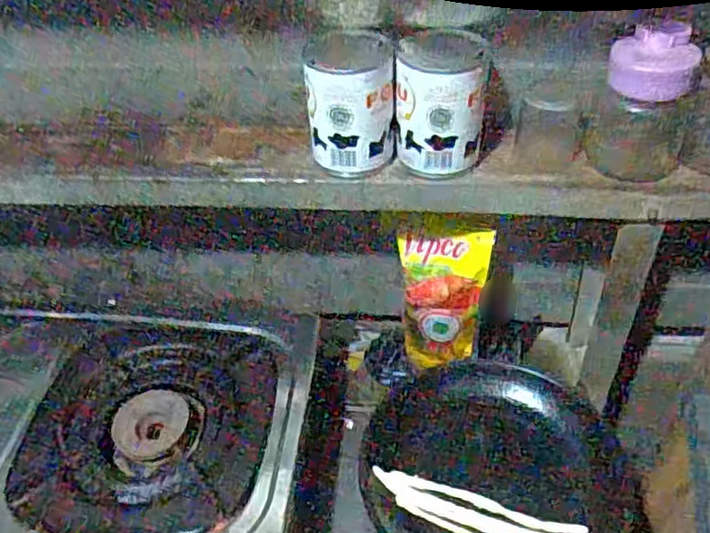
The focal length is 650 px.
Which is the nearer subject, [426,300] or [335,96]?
[335,96]

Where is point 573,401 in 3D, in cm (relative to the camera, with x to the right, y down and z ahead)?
(22.3, 13.8, 66.7)

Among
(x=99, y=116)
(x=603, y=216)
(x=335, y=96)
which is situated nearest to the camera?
(x=335, y=96)

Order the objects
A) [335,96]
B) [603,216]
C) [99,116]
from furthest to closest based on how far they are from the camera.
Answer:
[99,116]
[603,216]
[335,96]

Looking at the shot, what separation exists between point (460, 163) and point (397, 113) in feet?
0.22

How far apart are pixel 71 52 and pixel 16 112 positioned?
0.09 metres

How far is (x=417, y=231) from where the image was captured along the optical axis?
0.65 m

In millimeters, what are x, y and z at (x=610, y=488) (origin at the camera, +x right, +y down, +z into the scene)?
(241, 209, 614)

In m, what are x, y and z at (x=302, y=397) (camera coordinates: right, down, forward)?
(-0.049, 0.122, 0.608)

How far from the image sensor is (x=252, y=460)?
57.0 centimetres

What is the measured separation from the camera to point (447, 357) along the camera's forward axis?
2.346 ft

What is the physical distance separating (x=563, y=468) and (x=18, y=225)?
2.042 ft

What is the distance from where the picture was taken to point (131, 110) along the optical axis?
2.044ft

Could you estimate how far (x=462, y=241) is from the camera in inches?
25.12

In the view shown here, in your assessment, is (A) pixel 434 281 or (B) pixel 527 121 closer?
(B) pixel 527 121

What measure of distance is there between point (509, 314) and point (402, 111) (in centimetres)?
28.5

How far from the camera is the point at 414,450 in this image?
0.66m

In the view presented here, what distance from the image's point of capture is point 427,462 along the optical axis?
2.153ft

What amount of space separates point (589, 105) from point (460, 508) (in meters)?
0.39

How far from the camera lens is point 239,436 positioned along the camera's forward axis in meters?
0.59

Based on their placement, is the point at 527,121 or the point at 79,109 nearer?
the point at 527,121

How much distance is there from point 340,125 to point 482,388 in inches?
13.01

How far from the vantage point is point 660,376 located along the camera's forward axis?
25.41 inches
